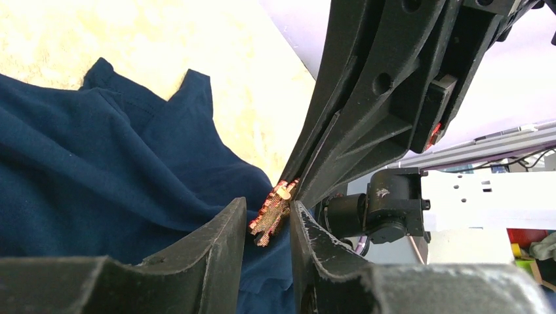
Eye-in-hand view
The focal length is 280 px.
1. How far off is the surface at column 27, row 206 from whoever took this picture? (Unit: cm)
16.4 cm
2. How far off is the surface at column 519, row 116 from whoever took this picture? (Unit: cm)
56.6 cm
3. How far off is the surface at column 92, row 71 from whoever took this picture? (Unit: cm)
22.3 cm
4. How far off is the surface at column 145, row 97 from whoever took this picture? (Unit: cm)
25.3 cm
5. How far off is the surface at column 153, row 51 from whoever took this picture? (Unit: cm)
27.8 cm
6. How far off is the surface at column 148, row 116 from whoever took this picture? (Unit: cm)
24.9 cm
